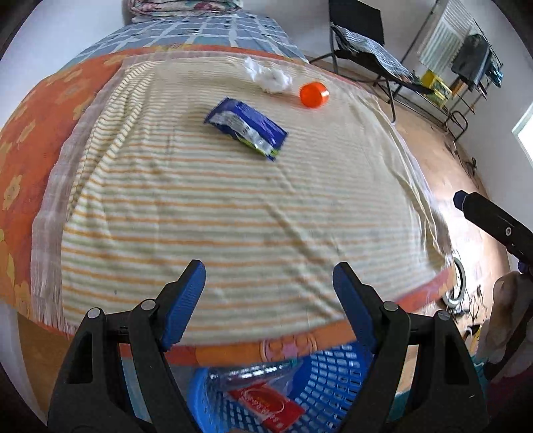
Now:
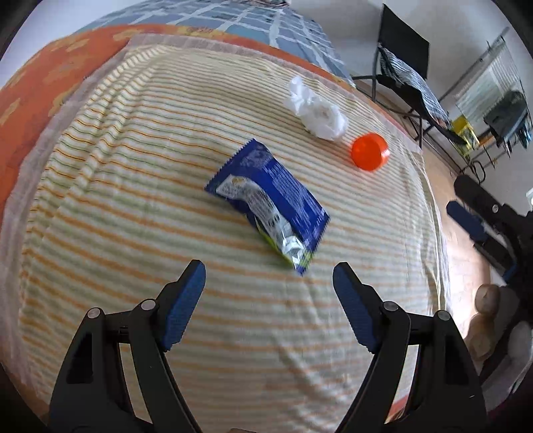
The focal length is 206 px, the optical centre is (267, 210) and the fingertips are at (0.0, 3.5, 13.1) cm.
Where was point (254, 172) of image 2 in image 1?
[229, 108]
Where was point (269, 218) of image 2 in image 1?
[243, 128]
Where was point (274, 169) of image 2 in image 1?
[242, 106]
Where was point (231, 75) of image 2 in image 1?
[205, 70]
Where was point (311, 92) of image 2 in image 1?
[260, 65]
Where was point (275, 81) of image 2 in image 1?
[237, 68]
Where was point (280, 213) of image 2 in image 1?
[249, 126]
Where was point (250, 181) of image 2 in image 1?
[228, 111]
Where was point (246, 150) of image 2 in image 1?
[223, 102]
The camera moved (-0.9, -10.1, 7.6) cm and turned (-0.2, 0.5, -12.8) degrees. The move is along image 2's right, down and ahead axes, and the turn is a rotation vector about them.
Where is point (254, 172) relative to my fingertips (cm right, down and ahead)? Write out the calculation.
Same point in image 1: (229, 108)
Lens distortion: too large to triangulate
Depth by eye ≈ 14.1 cm
Right of the camera = (x - centre x) · depth / focal length = (254 - 267) · 14.1 / 206 = -0.9 cm
Down from the camera = (y - centre y) · depth / focal length = (172 - 210) · 14.1 / 206 = -2.6 cm
From the fingertips = (right, down, depth) - fingertips = (-0.9, -2.6, 14.1) - (0.0, 3.5, 13.1) = (-0.9, -6.1, 1.0) cm
Between the fingers? no
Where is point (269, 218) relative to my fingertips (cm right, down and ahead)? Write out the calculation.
Same point in image 1: (243, 128)
Lens distortion: too large to triangulate
Depth by eye ≈ 13.6 cm
Right of the camera = (x - centre x) · depth / focal length = (269 - 267) · 13.6 / 206 = 0.1 cm
Down from the camera = (y - centre y) · depth / focal length = (218 - 210) · 13.6 / 206 = 0.5 cm
From the fingertips = (right, down, depth) - fingertips = (0.1, 0.5, 13.6) - (0.0, 3.5, 13.1) = (0.1, -3.0, 0.5) cm
Between the fingers? no
